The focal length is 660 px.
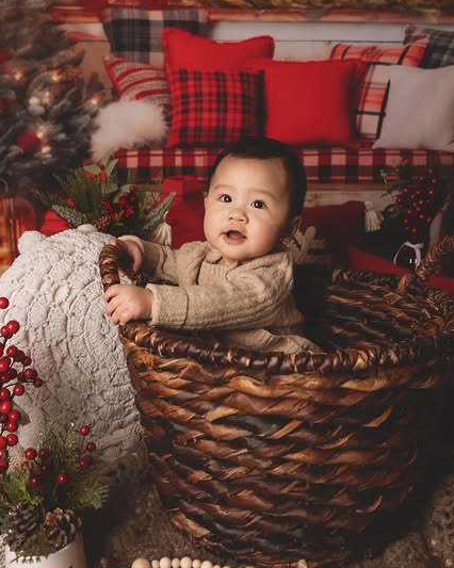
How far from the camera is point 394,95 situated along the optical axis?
2802 mm

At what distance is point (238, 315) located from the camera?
0.90 m

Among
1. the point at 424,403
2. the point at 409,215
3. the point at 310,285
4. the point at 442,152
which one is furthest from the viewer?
the point at 442,152

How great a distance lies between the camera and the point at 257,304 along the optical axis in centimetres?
92

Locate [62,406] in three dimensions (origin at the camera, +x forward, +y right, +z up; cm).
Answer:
(108, -27, -20)

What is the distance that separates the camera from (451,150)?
280 centimetres

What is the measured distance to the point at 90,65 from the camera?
10.5 ft

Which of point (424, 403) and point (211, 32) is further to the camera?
point (211, 32)

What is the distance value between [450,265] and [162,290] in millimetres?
937

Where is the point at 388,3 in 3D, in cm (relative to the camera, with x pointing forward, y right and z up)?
(317, 77, 134)

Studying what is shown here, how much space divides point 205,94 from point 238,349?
2.18 metres

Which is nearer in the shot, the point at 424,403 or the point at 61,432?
the point at 424,403

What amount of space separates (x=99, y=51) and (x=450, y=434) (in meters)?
2.67

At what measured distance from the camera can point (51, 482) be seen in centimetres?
88

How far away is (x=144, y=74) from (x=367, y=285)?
208 cm

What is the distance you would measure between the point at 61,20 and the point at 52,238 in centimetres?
239

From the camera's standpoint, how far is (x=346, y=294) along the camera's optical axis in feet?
3.89

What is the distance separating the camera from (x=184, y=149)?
2784 millimetres

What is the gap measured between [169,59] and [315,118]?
69 centimetres

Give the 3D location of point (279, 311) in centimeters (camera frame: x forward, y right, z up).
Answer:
(104, 8, -4)

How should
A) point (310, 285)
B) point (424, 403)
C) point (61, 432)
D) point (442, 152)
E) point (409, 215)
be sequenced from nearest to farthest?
point (424, 403) → point (61, 432) → point (310, 285) → point (409, 215) → point (442, 152)

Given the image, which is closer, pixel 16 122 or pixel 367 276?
pixel 367 276

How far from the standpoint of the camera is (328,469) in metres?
0.79
